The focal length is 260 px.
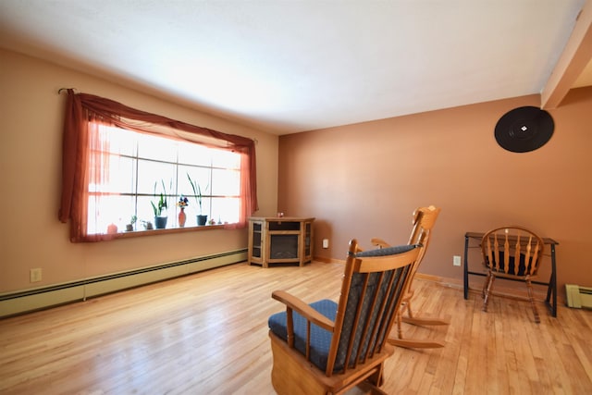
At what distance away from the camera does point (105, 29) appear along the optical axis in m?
1.87

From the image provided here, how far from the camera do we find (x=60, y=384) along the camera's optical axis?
143 cm

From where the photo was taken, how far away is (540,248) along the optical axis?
234cm

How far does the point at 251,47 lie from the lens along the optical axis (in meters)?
2.07

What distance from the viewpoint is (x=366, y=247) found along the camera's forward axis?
3.90m

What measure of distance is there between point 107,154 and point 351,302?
2.90 metres

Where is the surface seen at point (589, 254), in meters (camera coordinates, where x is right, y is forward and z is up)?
(3.03, 2.64, -0.59)

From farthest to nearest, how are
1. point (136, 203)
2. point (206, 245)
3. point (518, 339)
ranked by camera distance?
point (206, 245) > point (136, 203) > point (518, 339)

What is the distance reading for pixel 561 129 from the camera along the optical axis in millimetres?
2766

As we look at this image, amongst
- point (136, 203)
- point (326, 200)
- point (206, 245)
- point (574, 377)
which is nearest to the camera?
point (574, 377)

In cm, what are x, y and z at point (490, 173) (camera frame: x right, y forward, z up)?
(236, 310, 29)

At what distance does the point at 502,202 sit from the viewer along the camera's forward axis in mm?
3033

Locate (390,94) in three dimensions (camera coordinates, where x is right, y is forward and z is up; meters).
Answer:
(1.10, 2.98, 1.20)

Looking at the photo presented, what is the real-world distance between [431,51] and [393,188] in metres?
1.99

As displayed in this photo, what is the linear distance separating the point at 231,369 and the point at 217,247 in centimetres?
246

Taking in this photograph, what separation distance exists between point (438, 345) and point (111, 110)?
11.9ft

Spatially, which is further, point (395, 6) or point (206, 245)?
point (206, 245)

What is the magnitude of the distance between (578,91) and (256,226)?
419 centimetres

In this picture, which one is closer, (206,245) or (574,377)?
(574,377)

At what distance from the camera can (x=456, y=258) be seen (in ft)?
10.8

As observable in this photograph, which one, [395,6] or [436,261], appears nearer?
[395,6]

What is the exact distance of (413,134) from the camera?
3615 mm

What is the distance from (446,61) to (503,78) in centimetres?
79
